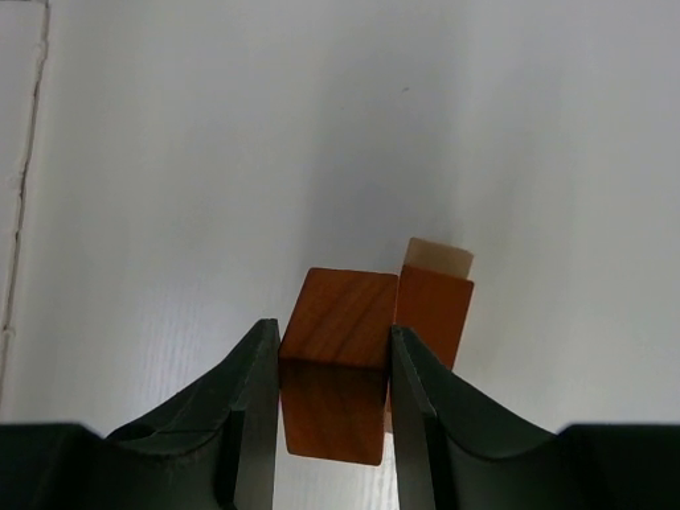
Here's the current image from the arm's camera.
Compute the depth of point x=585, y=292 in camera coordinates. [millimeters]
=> 312 mm
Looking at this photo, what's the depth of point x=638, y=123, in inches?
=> 12 in
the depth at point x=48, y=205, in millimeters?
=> 354 mm
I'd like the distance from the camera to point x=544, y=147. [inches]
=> 13 in
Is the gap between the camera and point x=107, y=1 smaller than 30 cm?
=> no
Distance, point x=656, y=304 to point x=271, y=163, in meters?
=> 0.25 m
